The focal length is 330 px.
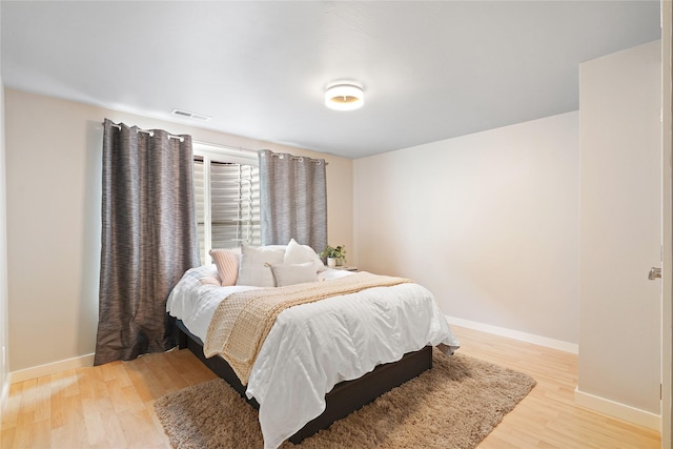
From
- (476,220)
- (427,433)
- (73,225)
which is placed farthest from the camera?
(476,220)

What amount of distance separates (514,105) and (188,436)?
3650 millimetres

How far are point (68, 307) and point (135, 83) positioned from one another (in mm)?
2024

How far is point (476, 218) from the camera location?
13.0ft

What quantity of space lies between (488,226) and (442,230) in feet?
1.92

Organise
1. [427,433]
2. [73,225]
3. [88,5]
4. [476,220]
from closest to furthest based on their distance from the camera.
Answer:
1. [88,5]
2. [427,433]
3. [73,225]
4. [476,220]

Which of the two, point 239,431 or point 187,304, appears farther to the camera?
point 187,304

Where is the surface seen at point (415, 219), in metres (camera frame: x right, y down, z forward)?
(1.10, -0.07, 4.57)

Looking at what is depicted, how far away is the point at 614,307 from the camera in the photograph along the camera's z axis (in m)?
2.19

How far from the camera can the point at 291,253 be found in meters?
3.56

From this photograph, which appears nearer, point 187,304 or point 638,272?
point 638,272

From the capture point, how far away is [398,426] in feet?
6.78

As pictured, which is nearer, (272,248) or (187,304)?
(187,304)

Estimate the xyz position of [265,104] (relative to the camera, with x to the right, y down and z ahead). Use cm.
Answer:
(-64, -109, 300)

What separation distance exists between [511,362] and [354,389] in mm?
1714

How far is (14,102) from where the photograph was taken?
8.72ft

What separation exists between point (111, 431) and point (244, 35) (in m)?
2.55

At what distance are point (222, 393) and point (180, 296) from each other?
42.6 inches

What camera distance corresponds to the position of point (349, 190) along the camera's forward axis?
17.6 ft

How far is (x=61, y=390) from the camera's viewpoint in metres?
2.54

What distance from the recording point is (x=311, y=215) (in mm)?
4691

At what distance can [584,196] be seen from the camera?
229 cm

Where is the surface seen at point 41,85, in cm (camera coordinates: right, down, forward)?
(-230, -108, 258)
